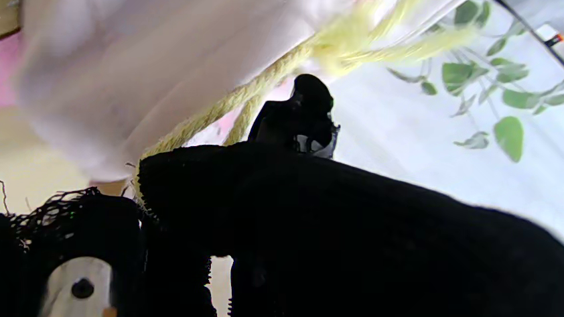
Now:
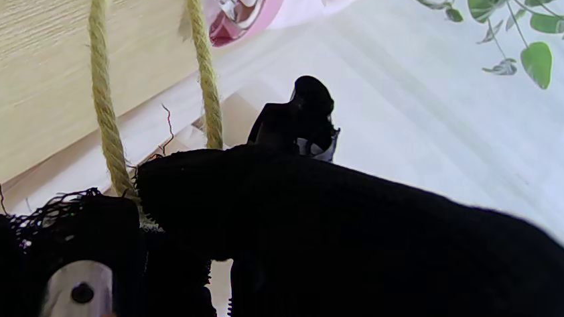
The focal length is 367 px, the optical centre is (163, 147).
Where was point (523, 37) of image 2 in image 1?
[495, 111]
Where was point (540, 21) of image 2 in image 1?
[511, 97]
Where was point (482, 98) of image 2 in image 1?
[453, 171]
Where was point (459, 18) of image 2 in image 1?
[433, 91]
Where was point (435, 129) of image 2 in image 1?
hidden
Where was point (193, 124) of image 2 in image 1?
hidden
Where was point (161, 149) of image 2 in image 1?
hidden
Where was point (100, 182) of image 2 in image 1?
hidden
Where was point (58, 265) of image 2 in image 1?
on the gripper
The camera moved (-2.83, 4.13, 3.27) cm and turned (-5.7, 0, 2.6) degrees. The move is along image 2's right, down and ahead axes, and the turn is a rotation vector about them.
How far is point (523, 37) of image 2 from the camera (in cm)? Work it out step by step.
Match in image 1: (495, 111)
Lens distortion: too large to triangulate
Depth by eye ≈ 77.3 cm
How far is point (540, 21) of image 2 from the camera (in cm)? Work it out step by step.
Match in image 1: (511, 97)
Lens distortion: too large to triangulate
Depth by eye ≈ 77.4 cm
